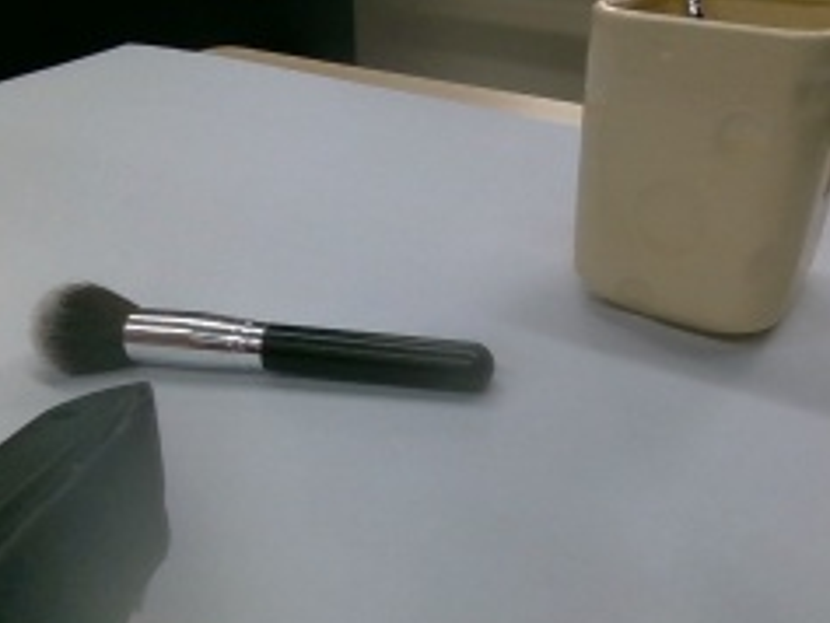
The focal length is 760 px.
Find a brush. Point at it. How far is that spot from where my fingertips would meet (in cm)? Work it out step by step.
Where the fingertips would meet: pixel (514, 403), depth ≈ 11.2 cm
Brush: pixel (96, 334), depth ≈ 26.3 cm
Ahead = object depth - fingertip depth = 26.3 - 11.2 = 15.1 cm
Right of the fingertips ≈ -13.3 cm
Down from the fingertips ≈ -1.5 cm
Total distance = √(ahead² + right² + down²) = √(15.1² + (-13.3)² + (-1.5)²) = 20.2 cm
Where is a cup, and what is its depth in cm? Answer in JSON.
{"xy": [726, 89], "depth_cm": 22.8}
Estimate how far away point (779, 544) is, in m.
0.202
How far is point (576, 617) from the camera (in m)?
0.186
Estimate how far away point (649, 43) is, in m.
0.234
